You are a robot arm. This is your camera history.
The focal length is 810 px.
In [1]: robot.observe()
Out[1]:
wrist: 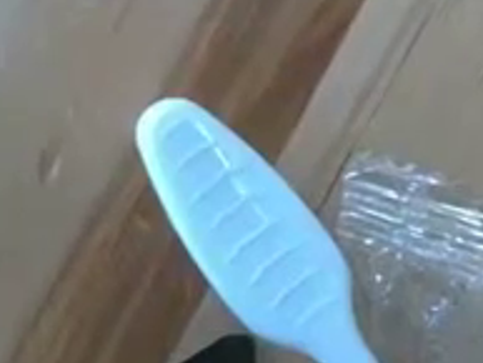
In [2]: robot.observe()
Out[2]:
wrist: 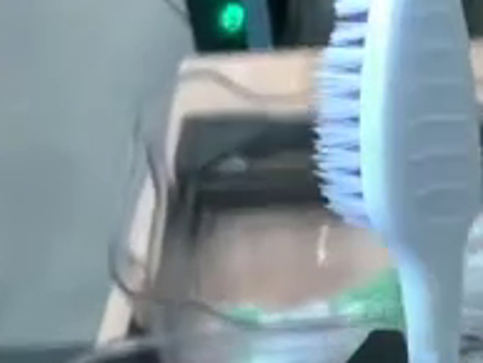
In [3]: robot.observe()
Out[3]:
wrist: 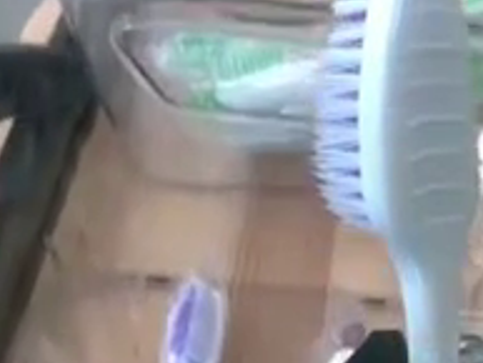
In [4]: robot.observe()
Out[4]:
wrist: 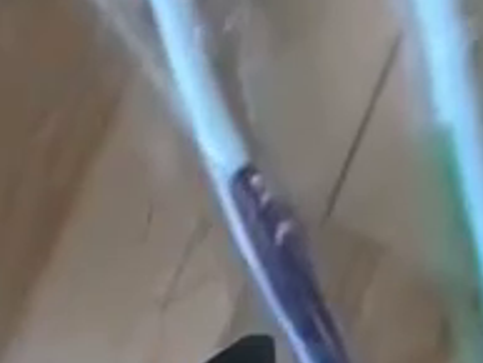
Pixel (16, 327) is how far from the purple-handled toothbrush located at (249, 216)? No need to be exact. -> Approx. 44 millimetres.
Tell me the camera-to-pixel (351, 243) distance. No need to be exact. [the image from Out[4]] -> Approx. 146 millimetres.
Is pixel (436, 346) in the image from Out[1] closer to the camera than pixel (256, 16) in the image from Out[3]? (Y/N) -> Y.
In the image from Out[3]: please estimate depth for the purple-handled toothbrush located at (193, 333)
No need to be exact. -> Approx. 245 millimetres.
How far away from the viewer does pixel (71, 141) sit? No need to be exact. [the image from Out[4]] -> Approx. 140 millimetres.
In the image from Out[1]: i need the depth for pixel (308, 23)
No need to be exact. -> Approx. 98 millimetres.
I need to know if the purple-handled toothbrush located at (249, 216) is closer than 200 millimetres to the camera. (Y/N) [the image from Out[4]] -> Y.
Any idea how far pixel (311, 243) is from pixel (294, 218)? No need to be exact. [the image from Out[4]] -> Approx. 6 millimetres.
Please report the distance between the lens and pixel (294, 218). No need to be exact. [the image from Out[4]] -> Approx. 144 millimetres.
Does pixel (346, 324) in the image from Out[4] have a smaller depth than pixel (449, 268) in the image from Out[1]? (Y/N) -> N.
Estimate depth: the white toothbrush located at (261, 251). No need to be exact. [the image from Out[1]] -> Approx. 96 millimetres.
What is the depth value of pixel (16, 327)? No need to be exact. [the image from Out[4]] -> Approx. 143 millimetres.
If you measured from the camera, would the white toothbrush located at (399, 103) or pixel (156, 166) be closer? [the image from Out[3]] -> The white toothbrush located at (399, 103).
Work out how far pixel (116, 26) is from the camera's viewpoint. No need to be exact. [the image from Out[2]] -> Approx. 2600 millimetres.
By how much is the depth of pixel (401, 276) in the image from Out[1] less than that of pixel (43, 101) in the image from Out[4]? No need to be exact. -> 35 millimetres.
